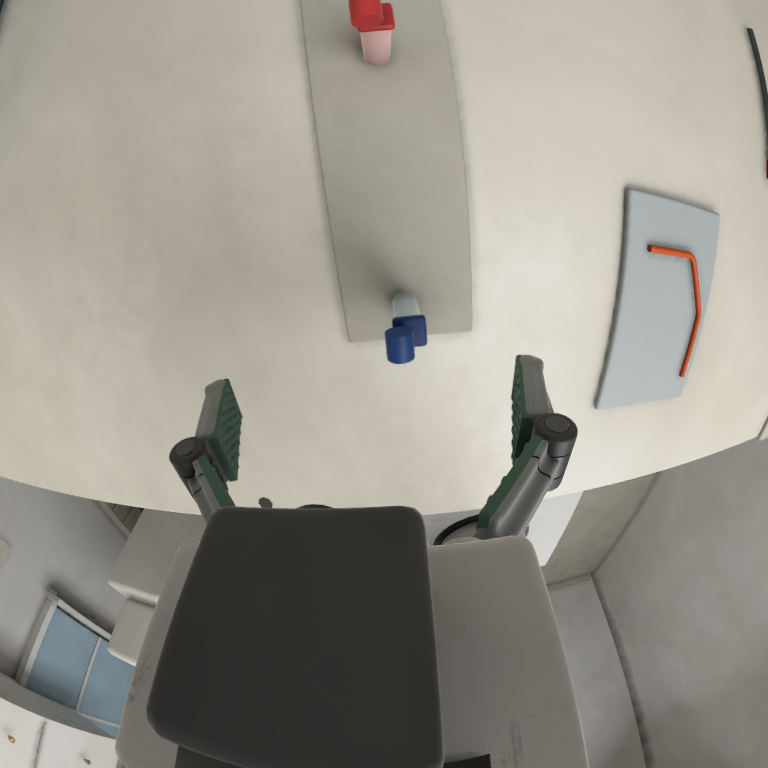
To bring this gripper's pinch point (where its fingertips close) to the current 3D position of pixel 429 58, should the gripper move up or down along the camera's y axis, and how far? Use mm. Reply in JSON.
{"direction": "up", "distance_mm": 224}

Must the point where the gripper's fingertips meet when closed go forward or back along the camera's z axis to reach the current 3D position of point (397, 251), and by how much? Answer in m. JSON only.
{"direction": "forward", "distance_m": 0.068}

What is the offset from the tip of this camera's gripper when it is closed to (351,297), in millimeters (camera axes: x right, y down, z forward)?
(-18, -66, 86)

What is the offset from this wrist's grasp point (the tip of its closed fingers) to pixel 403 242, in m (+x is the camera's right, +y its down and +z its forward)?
(0.020, -0.102, 0.064)

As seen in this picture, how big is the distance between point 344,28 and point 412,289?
0.691ft

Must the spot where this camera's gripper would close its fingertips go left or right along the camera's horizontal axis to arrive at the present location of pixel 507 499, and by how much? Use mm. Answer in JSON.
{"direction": "right", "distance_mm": 39}

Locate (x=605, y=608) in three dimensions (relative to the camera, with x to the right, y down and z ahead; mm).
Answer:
(2086, 2115, 2146)

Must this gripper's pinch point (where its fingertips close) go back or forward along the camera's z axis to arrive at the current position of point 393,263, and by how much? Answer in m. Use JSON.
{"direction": "forward", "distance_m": 0.072}

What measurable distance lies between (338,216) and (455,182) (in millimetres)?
86

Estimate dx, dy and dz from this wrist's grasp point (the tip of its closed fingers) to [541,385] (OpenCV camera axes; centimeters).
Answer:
(7.0, -0.1, -3.3)

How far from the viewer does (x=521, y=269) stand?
9.26 inches

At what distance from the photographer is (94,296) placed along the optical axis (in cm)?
23.6

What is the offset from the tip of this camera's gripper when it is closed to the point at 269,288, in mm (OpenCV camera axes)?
(-83, -76, 85)

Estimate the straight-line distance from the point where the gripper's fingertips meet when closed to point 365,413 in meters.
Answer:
0.150

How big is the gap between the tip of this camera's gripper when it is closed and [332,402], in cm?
14.7

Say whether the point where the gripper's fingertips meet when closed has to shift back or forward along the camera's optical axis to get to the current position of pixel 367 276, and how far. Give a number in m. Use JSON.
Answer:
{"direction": "forward", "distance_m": 0.077}

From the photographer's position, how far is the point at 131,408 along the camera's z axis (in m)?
0.305

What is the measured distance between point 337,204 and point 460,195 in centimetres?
8.6

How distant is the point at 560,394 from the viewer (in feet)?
0.969

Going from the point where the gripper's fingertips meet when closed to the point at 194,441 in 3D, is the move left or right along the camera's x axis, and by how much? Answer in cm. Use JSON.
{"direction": "left", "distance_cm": 6.4}
